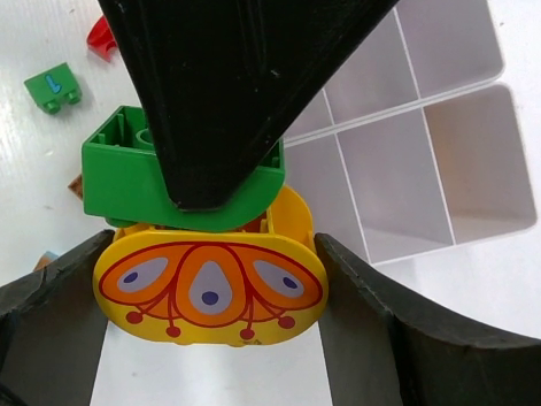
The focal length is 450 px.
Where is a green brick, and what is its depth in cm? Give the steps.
Position in the image: (55, 87)
Opposite edges: (33, 100), (76, 80)
Apparent span = sqrt((76 - 33)^2 + (100 - 80)^2) = 47 px
Actual span: about 3.2 cm
Depth = focal length * actual span / apparent span = 450 * 3.2 / 47 = 30.6 cm
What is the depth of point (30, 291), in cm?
9.3
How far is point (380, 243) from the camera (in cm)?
33.5
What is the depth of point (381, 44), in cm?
29.7
